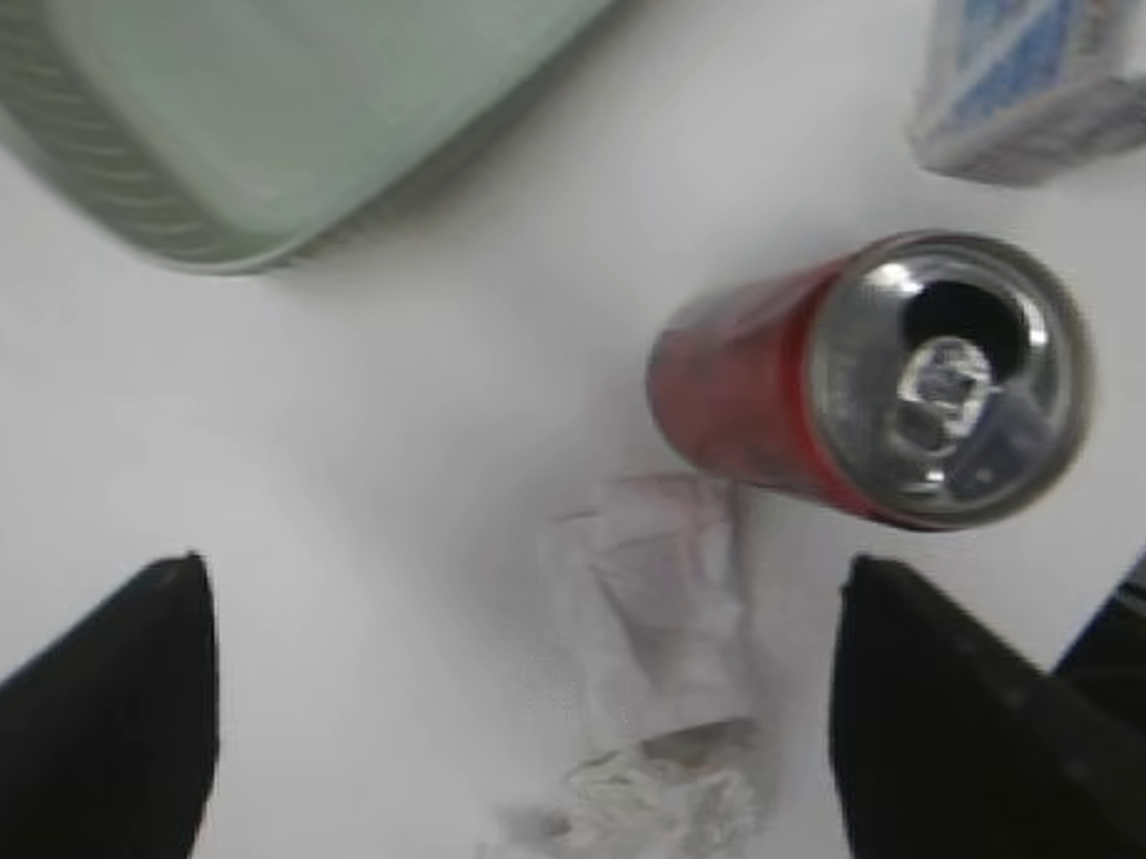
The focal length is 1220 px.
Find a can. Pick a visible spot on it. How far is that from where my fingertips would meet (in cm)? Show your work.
Where the fingertips would meet: at (521, 645), depth ≈ 12.0 cm
Can: at (900, 382), depth ≈ 22.0 cm
Ahead = object depth - fingertip depth = 22.0 - 12.0 = 10.0 cm
Right of the fingertips ≈ 7.0 cm
Down from the fingertips ≈ -2.1 cm
Straight-line distance = √(ahead² + right² + down²) = √(10.0² + 7.0² + (-2.1)²) = 12.4 cm
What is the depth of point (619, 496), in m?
0.36
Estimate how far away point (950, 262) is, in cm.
22.1
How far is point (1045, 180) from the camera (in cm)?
36.3
